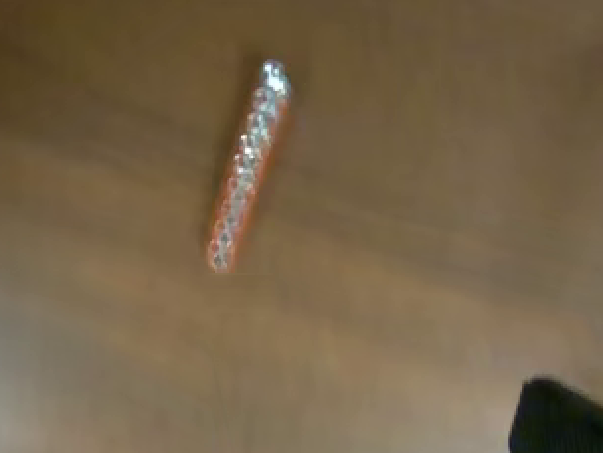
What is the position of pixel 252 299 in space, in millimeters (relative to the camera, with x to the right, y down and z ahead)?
(-32, 45, 399)

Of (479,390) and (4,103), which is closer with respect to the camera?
(4,103)

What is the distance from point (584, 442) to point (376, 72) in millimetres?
339

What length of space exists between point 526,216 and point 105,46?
28.0 cm

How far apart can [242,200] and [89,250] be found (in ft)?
0.328

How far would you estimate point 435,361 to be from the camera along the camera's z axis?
411 mm

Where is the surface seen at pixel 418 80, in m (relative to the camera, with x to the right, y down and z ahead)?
(0.070, -0.090, 0.404)

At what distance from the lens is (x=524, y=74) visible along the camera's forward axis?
0.409 m

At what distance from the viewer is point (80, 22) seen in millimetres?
383

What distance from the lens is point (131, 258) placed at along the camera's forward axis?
39.2cm

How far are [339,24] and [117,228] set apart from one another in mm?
187

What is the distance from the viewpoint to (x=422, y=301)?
0.409 meters

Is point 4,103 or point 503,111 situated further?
point 503,111

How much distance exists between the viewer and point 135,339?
394 mm

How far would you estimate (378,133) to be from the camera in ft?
1.320

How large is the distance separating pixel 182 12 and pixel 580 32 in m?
0.245

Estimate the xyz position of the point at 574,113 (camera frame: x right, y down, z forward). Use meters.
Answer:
(0.164, -0.069, 0.413)

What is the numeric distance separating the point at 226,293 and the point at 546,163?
0.693 feet

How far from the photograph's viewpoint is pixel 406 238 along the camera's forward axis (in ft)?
1.333

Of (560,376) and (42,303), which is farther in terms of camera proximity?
(560,376)

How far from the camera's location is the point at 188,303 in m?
0.396
